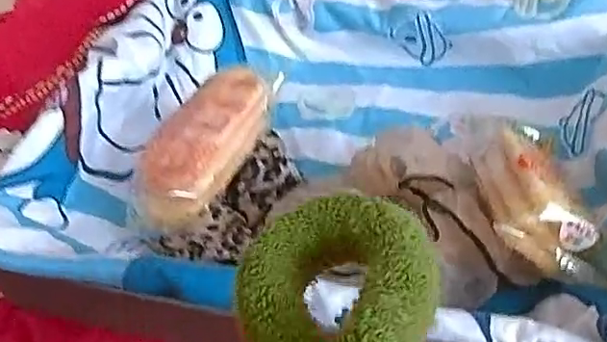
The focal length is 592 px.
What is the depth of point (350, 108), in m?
0.32
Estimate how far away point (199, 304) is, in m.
0.21
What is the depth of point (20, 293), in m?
0.25
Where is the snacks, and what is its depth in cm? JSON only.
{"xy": [201, 147], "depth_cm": 24.6}
